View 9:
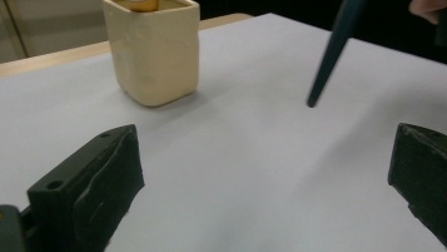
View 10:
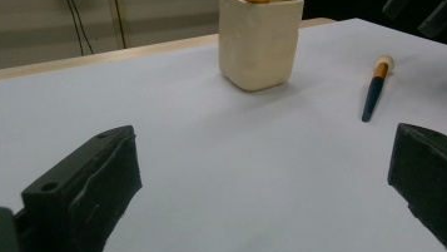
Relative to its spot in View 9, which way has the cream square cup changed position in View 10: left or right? right
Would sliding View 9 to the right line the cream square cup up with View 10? yes
